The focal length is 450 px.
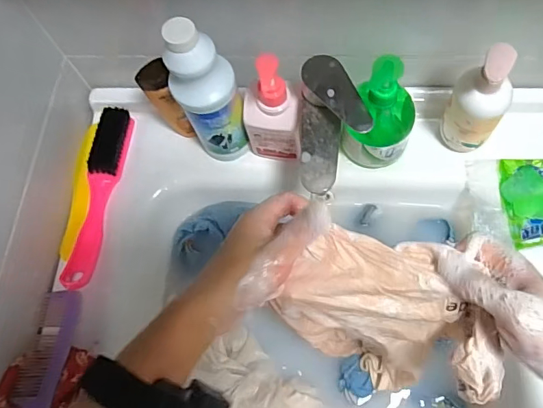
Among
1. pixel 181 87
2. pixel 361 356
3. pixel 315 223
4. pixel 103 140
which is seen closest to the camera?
pixel 315 223

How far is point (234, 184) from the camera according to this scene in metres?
0.620

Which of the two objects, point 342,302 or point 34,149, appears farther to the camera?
point 34,149

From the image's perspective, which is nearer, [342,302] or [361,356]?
[342,302]

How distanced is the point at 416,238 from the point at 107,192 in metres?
0.388

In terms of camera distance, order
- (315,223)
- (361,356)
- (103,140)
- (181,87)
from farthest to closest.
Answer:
1. (103,140)
2. (361,356)
3. (181,87)
4. (315,223)

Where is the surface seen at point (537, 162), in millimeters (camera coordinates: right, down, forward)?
(337, -52, 521)

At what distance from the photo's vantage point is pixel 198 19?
0.534 metres

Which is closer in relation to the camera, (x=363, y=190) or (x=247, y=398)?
(x=247, y=398)

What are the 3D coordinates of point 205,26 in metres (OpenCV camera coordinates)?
(-0.072, -0.208, 0.542)

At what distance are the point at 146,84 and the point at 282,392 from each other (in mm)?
365

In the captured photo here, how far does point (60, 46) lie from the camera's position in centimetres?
54.8

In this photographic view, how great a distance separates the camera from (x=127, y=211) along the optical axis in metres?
0.576

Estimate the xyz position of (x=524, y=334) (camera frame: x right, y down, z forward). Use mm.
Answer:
(159, 82, 263)

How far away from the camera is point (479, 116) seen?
46.0 centimetres

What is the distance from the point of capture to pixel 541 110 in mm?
550

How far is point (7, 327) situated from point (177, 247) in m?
0.188

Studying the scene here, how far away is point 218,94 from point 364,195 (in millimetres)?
229

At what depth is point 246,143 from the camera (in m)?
0.562

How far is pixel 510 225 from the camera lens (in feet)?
1.649

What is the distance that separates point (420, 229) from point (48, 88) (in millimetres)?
468

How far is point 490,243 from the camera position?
30.8 centimetres

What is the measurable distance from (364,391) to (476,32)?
1.420ft
